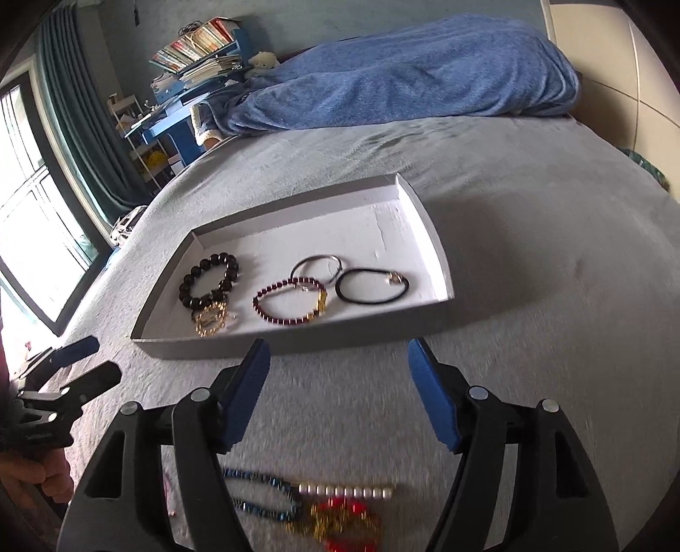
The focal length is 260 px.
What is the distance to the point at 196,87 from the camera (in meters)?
0.866

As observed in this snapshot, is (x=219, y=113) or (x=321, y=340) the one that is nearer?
(x=321, y=340)

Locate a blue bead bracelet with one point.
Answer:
[264,493]

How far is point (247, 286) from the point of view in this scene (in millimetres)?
259

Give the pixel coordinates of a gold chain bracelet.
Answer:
[211,319]

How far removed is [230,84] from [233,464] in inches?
54.56

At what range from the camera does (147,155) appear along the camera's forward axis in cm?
151.4

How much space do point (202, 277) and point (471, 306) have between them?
11.50 inches

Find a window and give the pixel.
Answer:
(30, 204)

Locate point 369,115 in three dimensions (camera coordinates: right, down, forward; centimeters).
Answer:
(10.0, -49.6, 68.0)

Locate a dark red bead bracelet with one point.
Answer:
(281, 316)

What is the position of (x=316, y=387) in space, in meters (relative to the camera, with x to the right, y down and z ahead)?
(-0.014, 0.075, 0.168)

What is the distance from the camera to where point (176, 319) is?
0.250m

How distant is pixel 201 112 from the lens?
2.407 ft

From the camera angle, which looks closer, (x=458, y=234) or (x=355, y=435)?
(x=355, y=435)

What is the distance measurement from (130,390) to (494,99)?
0.953 m

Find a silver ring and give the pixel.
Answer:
(317, 261)

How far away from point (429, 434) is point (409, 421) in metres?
0.015

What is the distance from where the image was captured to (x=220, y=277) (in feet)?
0.931

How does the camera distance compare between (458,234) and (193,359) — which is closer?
(193,359)

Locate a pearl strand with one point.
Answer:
(344,491)

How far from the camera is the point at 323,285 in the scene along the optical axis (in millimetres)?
228

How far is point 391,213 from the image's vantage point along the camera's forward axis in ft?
0.924
